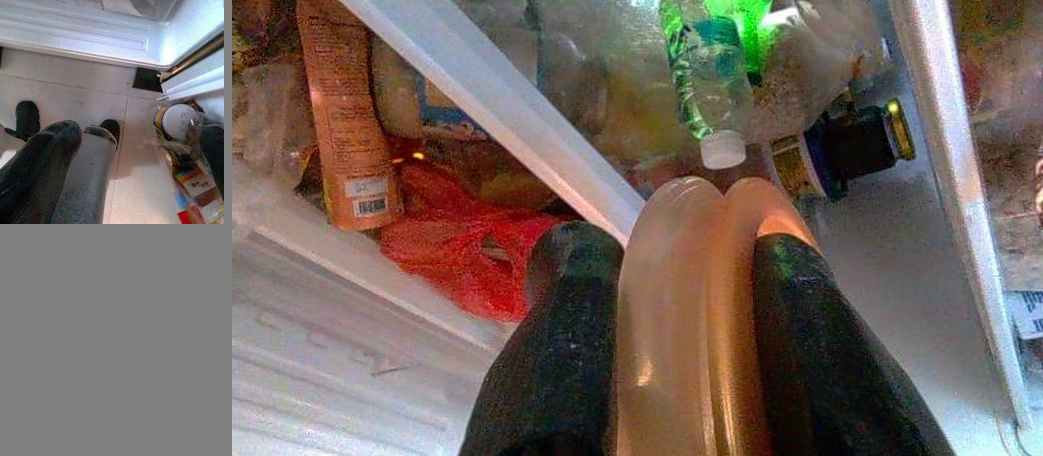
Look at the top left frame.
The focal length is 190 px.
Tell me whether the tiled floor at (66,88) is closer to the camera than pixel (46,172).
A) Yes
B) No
B)
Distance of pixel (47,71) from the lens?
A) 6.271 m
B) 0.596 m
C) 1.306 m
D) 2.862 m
B)
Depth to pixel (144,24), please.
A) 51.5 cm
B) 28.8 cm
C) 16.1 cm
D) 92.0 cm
A)
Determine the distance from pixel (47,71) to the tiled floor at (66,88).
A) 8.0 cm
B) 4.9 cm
A)
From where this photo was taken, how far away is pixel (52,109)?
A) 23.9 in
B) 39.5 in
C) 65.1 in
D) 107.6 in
A)
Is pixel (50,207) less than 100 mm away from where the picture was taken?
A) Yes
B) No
A)
